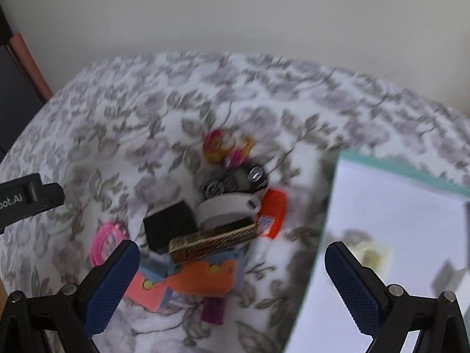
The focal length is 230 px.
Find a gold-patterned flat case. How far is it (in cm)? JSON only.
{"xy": [215, 240], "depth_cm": 19.1}
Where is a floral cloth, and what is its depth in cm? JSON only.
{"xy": [139, 123], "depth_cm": 35.5}
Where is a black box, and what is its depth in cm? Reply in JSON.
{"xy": [170, 224], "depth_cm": 21.4}
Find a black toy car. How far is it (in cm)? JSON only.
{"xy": [237, 180], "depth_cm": 22.0}
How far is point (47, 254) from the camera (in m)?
0.241
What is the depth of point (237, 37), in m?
0.420
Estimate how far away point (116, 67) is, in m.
0.534
